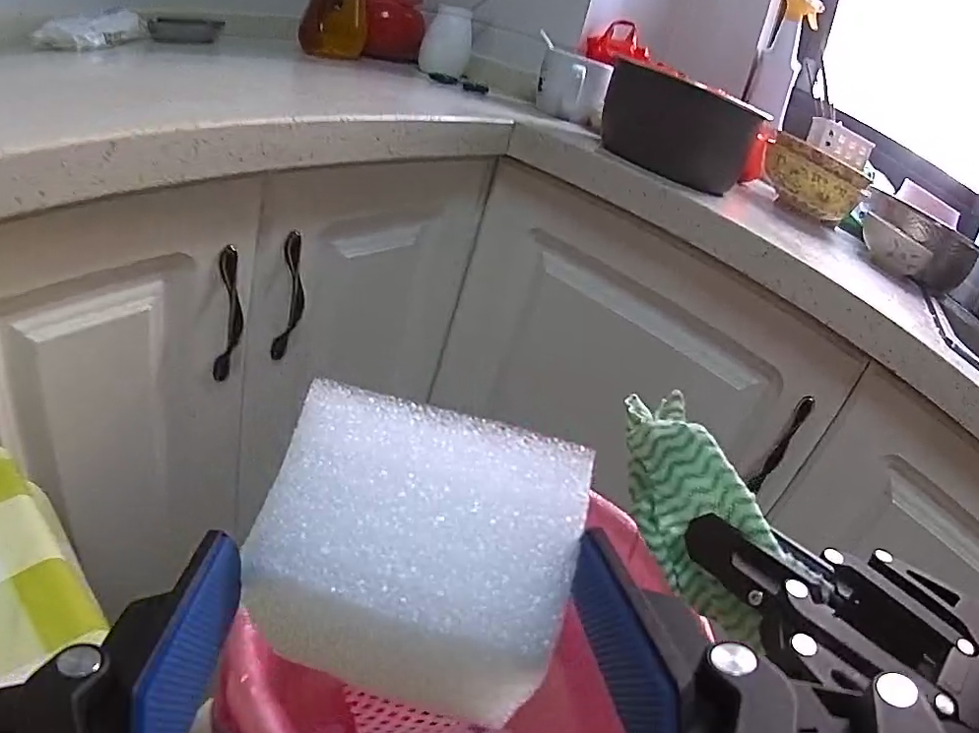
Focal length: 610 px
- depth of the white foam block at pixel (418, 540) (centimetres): 11.4
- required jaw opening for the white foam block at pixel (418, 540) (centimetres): 6.4
